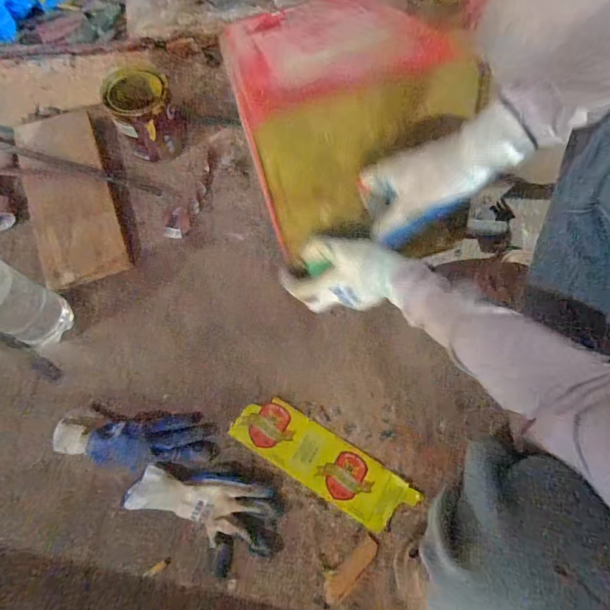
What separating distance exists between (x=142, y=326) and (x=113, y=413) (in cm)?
13.9

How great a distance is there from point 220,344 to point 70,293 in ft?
0.838

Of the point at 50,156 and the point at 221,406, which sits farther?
the point at 50,156

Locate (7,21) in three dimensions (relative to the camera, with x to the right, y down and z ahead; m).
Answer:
(-0.581, -0.553, 0.787)

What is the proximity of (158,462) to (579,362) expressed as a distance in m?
0.506

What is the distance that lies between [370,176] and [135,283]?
0.452 meters

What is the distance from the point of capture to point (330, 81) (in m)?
0.400

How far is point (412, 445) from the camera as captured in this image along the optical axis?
56.9 centimetres

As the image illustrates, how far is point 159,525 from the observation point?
1.753 ft

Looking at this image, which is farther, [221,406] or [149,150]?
[149,150]

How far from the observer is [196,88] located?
2.673 feet

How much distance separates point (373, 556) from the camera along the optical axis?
0.525 m

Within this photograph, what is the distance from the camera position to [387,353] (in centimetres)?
62.1

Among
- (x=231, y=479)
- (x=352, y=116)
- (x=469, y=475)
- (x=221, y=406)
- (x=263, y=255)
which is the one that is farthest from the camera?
(x=263, y=255)

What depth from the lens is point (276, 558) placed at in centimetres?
51.8

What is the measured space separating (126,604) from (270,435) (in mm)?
268

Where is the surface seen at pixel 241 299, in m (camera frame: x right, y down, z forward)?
(-0.107, -0.009, 0.664)

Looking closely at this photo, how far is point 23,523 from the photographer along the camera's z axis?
0.528 meters

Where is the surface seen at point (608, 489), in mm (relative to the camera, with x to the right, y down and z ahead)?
(173, 105, 223)

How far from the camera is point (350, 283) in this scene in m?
0.455

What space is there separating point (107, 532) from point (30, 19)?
985mm

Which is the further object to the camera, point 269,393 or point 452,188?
point 269,393

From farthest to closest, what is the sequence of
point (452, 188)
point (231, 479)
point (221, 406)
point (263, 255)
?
point (263, 255) > point (221, 406) > point (231, 479) > point (452, 188)
